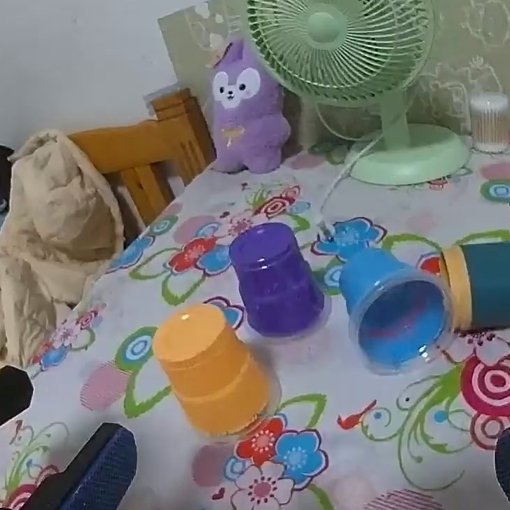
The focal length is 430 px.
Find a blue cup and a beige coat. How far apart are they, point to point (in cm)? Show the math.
Blue cup: at (398, 307), depth ≈ 32.2 cm
Beige coat: at (64, 228), depth ≈ 72.3 cm
Offset in the image plane ≈ 56.7 cm
Depth offset = 72.3 - 32.2 = 40.1 cm
Distance = √(offset in the image plane² + depth offset²) = √(56.7² + 40.1²) = 69.4 cm
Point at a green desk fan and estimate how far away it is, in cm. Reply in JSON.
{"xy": [340, 19], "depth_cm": 36.1}
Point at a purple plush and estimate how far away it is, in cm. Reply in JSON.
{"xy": [250, 127], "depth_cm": 60.4}
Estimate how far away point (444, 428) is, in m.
0.263
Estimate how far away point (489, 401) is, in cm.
26.8
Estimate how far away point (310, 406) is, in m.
0.303
